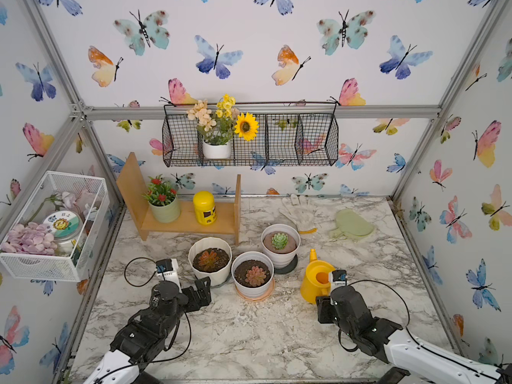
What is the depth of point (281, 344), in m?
0.855
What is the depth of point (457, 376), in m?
0.474
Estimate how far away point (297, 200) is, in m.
1.227
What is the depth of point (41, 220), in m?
0.670
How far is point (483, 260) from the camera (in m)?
0.806
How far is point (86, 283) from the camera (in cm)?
102.6
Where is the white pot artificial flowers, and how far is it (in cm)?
(218, 125), 87.6 cm
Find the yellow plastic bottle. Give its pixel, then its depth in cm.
(204, 205), 98.3 cm
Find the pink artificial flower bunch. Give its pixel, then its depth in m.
(25, 238), 0.595 m
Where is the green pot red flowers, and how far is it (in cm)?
(164, 206), 97.4 cm
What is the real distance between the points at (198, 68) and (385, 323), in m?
0.858
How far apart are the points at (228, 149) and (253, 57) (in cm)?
27.3
